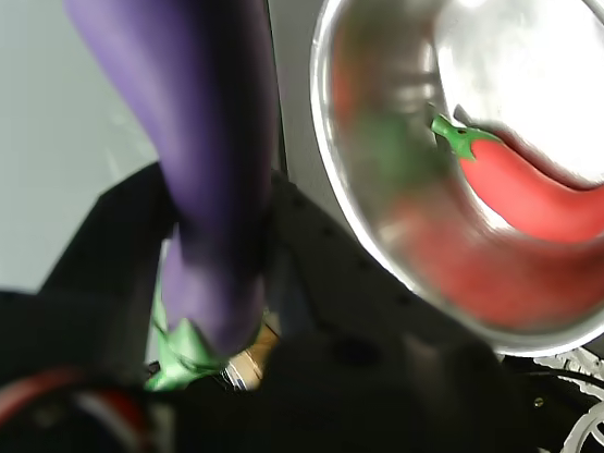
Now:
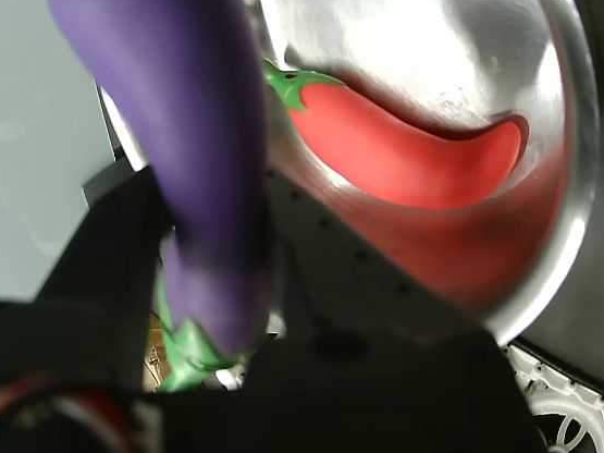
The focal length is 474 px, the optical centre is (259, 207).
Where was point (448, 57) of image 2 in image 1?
[578, 127]
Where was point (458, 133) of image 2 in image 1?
[581, 185]
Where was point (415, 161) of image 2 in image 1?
[551, 205]
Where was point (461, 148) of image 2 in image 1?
[584, 197]
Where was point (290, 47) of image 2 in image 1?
[459, 107]
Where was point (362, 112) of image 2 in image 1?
[516, 165]
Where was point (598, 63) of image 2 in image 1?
out of view
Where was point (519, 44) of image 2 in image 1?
out of view
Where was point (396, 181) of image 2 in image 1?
[537, 219]
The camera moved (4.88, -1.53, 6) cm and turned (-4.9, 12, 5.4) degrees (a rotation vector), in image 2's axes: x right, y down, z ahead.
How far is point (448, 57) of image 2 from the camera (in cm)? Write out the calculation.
In image 1: (578, 127)
Lens distortion: too large to triangulate
Depth ~ 18.3 cm
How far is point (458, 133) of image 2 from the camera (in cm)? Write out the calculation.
In image 1: (581, 185)
Lens distortion: too large to triangulate
Depth ~ 19.6 cm
